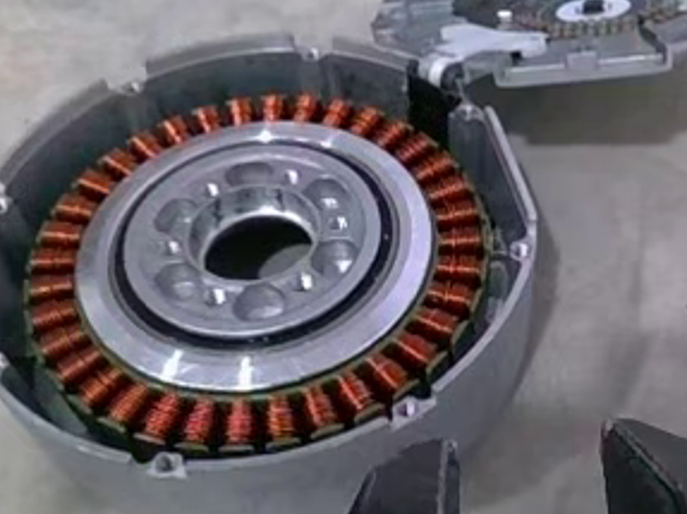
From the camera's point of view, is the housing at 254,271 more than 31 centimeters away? nope
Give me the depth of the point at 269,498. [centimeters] 13.1 centimeters
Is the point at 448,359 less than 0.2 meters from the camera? yep
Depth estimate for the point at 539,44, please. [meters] 0.172 meters
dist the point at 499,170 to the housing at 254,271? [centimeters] 4.5 centimeters
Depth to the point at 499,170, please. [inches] 6.3 inches
